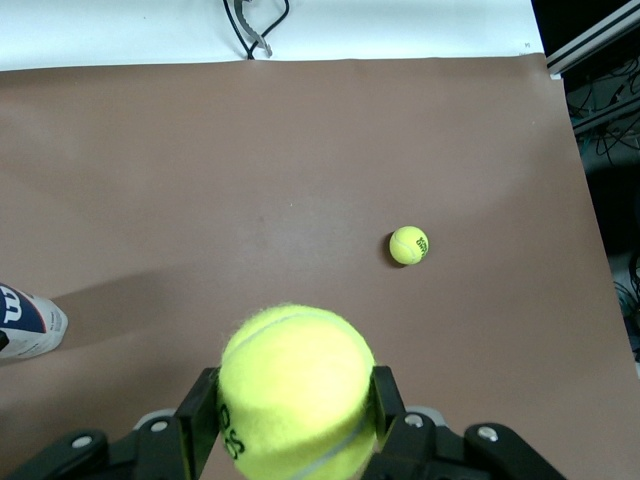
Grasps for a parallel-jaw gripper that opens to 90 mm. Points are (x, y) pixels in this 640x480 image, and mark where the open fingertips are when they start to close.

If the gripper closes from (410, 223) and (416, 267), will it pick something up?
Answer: Yes

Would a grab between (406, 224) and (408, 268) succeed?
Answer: Yes

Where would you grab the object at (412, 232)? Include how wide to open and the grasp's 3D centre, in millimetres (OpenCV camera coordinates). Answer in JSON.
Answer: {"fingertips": [[400, 222], [411, 269]], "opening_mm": 86, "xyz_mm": [149, 8, 687]}

